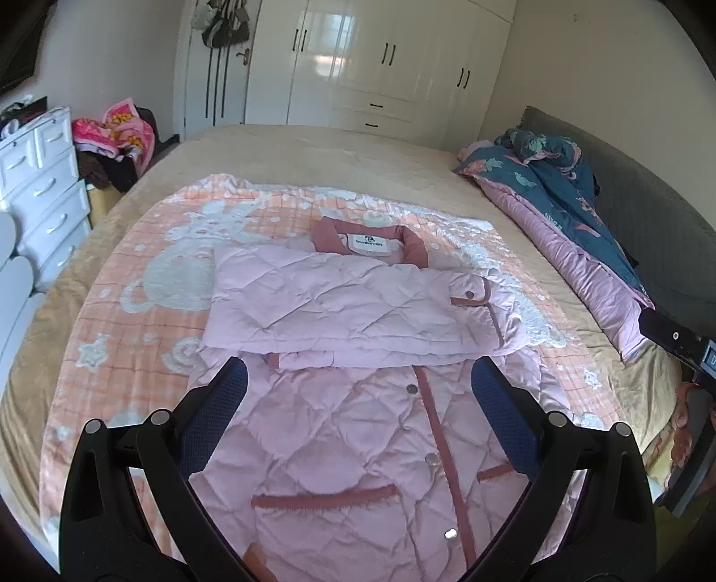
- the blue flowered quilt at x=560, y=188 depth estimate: 95 cm.
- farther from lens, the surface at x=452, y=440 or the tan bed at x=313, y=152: The tan bed at x=313, y=152.
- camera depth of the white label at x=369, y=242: 56 cm.
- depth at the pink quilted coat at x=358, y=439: 27 cm.
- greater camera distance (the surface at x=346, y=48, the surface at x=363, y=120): The surface at x=363, y=120.
